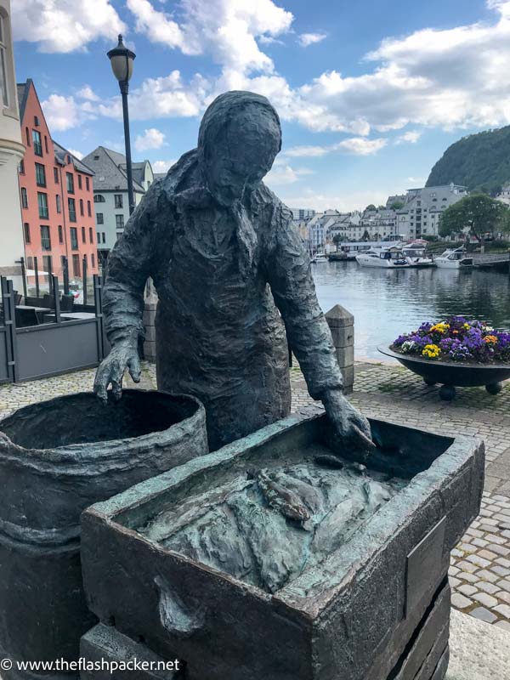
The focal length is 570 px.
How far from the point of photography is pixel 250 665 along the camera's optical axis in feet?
4.55

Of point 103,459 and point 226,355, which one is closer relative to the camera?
point 103,459

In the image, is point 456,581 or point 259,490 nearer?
point 259,490

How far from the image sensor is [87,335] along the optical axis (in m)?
10.2

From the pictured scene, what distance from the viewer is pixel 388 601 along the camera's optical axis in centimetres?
159

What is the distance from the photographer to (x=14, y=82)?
19.0 meters

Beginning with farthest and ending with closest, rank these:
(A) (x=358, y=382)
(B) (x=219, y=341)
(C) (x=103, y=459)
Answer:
(A) (x=358, y=382), (B) (x=219, y=341), (C) (x=103, y=459)

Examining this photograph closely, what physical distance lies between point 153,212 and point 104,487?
1.13 meters

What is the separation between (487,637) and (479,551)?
140 centimetres

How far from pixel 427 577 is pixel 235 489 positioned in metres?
0.68

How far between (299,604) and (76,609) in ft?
3.02

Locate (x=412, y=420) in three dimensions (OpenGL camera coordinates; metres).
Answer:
(1.97, -1.01, -7.13)

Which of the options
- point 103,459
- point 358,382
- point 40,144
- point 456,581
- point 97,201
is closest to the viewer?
point 103,459

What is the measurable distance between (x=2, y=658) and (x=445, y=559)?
1645 millimetres

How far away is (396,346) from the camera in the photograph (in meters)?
8.70

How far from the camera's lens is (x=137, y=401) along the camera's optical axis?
8.38 feet

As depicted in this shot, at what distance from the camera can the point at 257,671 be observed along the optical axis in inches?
54.4

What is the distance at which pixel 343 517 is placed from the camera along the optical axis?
1882mm

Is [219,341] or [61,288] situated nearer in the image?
[219,341]

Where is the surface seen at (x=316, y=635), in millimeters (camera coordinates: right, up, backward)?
(137, -656, -1266)

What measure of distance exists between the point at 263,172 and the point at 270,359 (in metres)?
0.82

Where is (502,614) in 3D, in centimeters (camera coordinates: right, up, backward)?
(141, -157, -325)

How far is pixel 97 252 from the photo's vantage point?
161 feet
